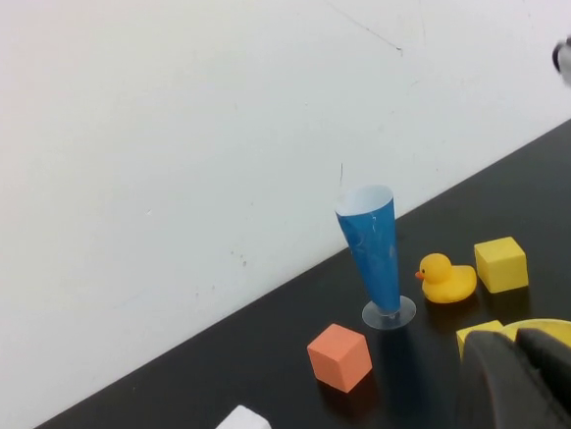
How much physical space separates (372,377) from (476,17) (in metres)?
0.505

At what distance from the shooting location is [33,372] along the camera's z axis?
1.882 ft

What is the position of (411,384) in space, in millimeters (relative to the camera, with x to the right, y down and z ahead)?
(105, 142, 501)

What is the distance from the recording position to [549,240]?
25.32 inches

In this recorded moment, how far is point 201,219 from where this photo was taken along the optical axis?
63.3 cm

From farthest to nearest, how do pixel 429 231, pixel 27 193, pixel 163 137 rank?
1. pixel 429 231
2. pixel 163 137
3. pixel 27 193

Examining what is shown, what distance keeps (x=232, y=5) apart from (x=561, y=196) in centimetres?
44.5

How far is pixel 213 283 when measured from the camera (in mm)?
661

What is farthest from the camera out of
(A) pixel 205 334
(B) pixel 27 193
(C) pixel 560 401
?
(A) pixel 205 334

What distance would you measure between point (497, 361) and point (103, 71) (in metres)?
0.511

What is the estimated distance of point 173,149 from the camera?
597mm

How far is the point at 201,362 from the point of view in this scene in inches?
23.79

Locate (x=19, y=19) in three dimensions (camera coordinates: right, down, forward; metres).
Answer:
(-0.219, -0.161, 0.495)

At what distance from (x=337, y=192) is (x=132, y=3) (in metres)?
0.320

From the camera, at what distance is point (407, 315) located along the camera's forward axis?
585 millimetres

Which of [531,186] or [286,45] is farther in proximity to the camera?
[531,186]

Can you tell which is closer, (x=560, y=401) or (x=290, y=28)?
(x=560, y=401)

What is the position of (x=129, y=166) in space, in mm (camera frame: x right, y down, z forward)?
(-150, -46, 577)

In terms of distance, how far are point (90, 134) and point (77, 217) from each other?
0.079 m

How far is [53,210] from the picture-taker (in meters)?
0.547

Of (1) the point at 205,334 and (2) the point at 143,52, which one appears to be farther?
(1) the point at 205,334

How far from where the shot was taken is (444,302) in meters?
0.587

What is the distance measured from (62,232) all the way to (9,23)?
0.186 metres
